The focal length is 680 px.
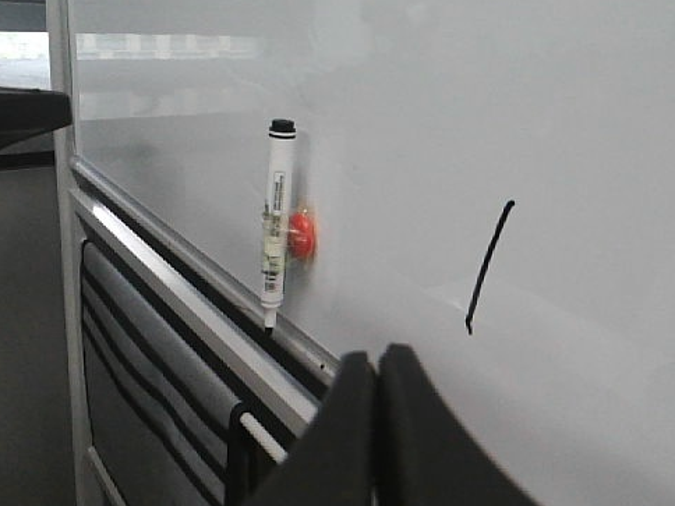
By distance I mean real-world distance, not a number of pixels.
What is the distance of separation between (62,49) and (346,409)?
0.809m

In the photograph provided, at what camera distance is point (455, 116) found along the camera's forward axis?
29.9 centimetres

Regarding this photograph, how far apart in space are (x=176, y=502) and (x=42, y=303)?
0.437 metres

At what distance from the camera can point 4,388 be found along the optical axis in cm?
103.5

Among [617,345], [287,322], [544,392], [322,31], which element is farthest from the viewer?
[287,322]

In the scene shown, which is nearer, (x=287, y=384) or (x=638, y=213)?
(x=638, y=213)

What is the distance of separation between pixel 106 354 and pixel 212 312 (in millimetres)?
295

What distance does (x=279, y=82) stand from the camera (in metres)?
0.420

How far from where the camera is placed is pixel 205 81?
0.508m

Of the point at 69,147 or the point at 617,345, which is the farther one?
the point at 69,147

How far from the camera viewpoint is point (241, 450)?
56.7 cm

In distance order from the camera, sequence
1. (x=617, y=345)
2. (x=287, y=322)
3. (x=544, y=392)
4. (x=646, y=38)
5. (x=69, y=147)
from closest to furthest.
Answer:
(x=646, y=38), (x=617, y=345), (x=544, y=392), (x=287, y=322), (x=69, y=147)

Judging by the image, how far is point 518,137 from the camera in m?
0.272

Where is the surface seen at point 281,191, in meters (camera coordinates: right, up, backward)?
(-0.033, 0.036, -0.400)

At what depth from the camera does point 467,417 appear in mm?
327

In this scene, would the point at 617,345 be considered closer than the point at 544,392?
Yes

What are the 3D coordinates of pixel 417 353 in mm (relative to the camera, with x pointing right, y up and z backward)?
(41, -51, -350)

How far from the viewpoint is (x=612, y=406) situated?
256 millimetres

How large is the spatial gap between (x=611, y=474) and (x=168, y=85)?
449 mm

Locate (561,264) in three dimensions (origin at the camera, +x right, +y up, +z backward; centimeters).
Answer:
(8.8, -0.4, -26.5)

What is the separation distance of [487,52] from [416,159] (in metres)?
0.066

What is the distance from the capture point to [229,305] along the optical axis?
54.8cm

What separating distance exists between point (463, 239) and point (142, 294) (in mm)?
498
